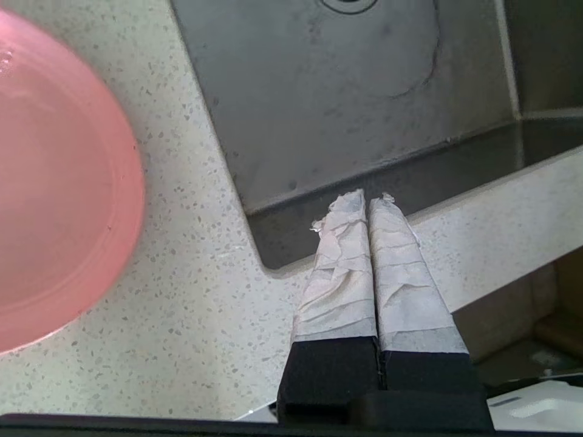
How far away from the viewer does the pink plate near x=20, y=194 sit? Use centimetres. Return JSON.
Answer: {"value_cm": 25.4}
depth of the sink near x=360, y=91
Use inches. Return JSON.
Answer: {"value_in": 21.5}
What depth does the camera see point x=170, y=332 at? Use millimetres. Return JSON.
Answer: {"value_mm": 293}
